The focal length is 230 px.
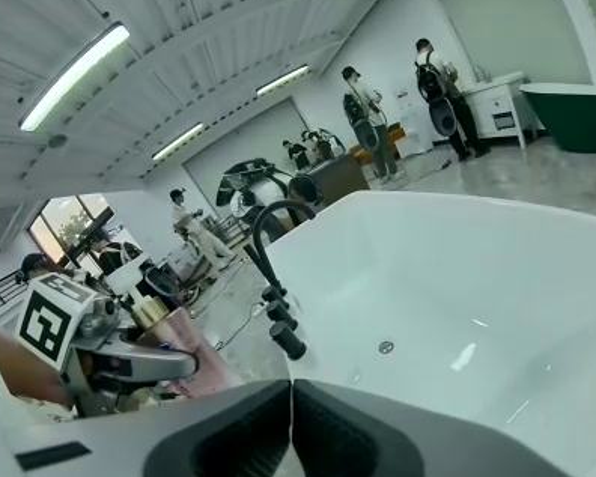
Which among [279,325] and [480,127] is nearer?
[279,325]

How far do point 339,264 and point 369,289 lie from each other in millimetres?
246

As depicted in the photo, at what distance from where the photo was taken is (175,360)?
18.5 centimetres

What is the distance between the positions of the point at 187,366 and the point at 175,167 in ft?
18.004

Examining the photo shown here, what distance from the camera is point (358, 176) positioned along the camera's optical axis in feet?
6.665

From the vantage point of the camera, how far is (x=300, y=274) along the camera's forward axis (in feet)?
4.439

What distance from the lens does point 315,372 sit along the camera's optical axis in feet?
1.293

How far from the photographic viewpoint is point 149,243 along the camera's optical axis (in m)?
4.588

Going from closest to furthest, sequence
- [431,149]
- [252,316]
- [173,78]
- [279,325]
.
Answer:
[279,325]
[252,316]
[173,78]
[431,149]

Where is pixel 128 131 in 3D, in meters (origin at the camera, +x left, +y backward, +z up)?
(2.720, -3.107, 1.823)

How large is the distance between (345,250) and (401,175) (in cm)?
247.0

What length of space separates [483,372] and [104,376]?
0.944 meters

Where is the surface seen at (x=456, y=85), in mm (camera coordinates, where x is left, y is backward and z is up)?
(-1961, -2301, 1999)

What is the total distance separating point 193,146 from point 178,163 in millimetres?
494

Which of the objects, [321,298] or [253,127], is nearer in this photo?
[321,298]

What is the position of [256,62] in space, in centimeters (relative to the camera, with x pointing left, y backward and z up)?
(73.2, -365.3, 321.1)

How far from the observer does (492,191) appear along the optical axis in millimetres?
1598

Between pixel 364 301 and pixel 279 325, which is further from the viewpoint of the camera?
pixel 364 301

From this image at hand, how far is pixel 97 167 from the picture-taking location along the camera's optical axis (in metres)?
3.219

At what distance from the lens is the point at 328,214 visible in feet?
4.528

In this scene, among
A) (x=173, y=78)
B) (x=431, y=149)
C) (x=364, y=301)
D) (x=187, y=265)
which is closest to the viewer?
(x=364, y=301)

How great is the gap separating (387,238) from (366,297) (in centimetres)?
34.4

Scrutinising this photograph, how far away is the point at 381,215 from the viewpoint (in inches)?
46.30
